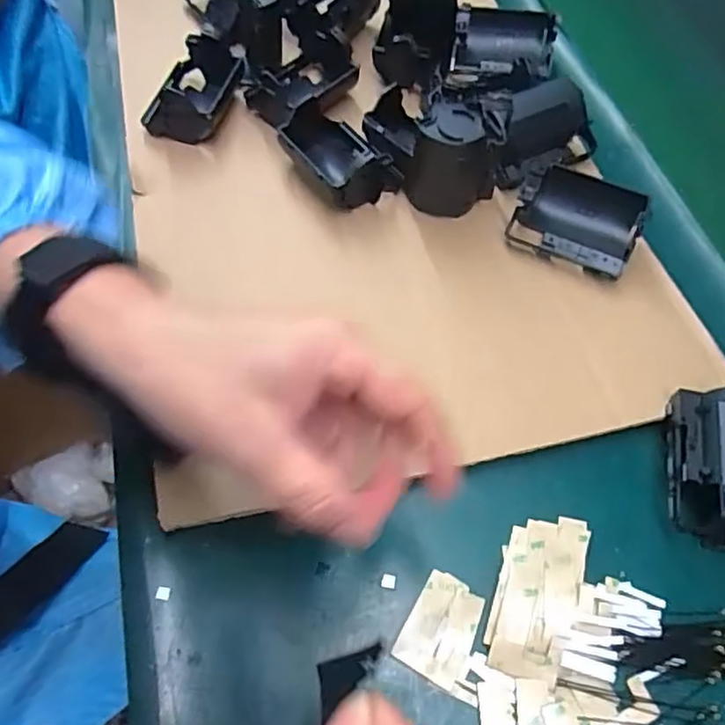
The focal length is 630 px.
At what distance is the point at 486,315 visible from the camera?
13.88 inches

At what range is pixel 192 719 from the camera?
0.847ft

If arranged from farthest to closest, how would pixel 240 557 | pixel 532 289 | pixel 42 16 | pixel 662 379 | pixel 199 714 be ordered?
pixel 42 16 → pixel 532 289 → pixel 662 379 → pixel 240 557 → pixel 199 714

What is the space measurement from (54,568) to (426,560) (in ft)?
0.798

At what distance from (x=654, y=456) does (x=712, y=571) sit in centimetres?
5.8

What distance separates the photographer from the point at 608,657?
0.878 ft

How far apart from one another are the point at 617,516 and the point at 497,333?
110mm

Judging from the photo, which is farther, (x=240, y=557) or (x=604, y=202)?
(x=604, y=202)

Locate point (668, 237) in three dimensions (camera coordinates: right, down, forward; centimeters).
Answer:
(19.1, -7.8, 39.4)

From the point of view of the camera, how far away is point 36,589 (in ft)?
1.201

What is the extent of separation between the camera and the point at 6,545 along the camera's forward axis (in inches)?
16.14

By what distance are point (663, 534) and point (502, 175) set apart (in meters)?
0.231

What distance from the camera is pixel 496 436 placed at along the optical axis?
0.312m

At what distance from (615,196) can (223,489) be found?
0.282m

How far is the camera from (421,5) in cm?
41.4

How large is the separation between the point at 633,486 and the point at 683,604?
0.057 meters

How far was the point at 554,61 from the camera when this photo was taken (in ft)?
1.481

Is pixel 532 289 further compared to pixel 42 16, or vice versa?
pixel 42 16

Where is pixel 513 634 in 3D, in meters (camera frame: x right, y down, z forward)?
(0.065, 0.117, 0.270)

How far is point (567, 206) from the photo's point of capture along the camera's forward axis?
389 mm

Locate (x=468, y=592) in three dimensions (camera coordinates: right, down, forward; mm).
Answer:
(48, 104, 285)

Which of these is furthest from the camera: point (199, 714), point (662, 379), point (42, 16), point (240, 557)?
point (42, 16)

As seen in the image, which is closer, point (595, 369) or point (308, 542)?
point (308, 542)
